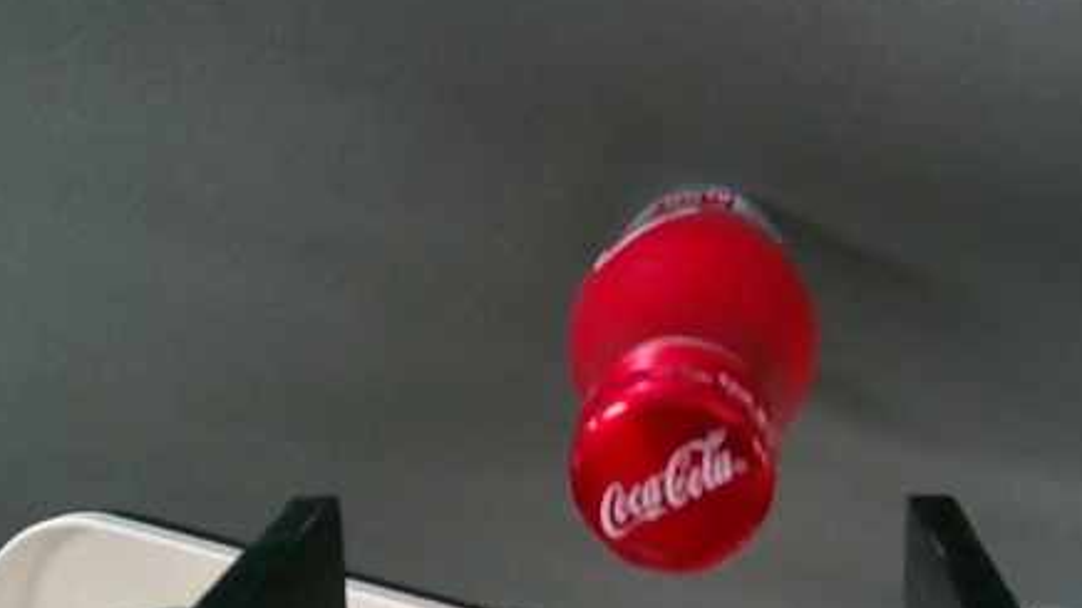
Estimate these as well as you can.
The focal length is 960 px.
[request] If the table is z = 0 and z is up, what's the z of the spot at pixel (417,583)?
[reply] Relative to the table, the height of the spot at pixel (417,583) is 0.0 centimetres.
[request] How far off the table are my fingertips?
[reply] The tool tip's height over the table is 15.5 centimetres.
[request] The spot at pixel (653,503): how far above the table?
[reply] Measured up from the table, the spot at pixel (653,503) is at 18.4 centimetres.
